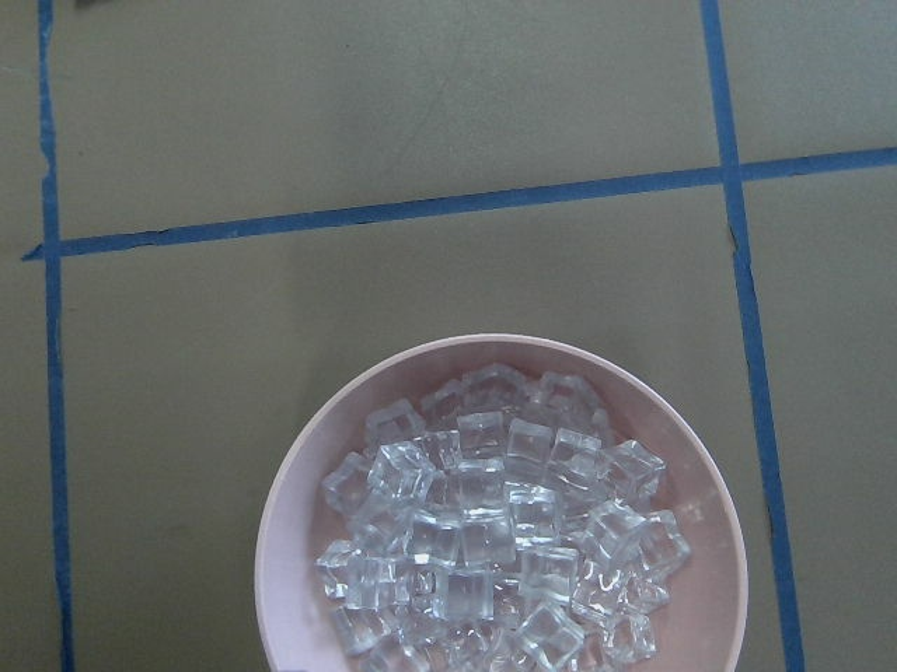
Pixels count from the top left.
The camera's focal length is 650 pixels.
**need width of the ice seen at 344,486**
Approximately 2.0 centimetres.

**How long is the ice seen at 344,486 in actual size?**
Approximately 2.9 centimetres.

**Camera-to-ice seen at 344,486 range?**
Approximately 32.2 centimetres.

